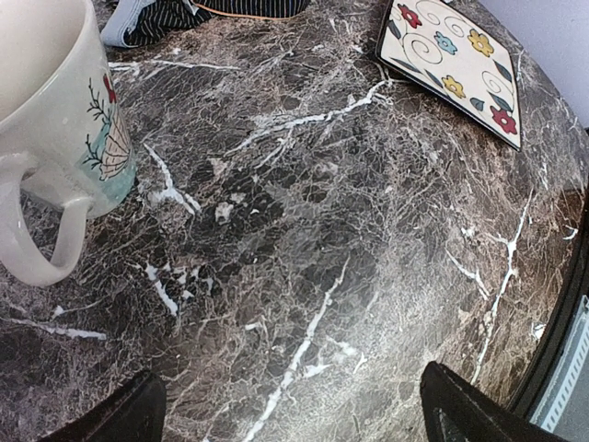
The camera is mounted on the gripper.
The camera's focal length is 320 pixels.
The camera is separated from the mug at [55, 110] by 9.0 centimeters.
The camera is separated from the flowered plate at [456, 64] by 31.5 centimeters.
The camera is separated from the point at [177, 411] by 18.1 centimeters.
The camera is separated from the point at [116, 353] by 18.2 centimeters.
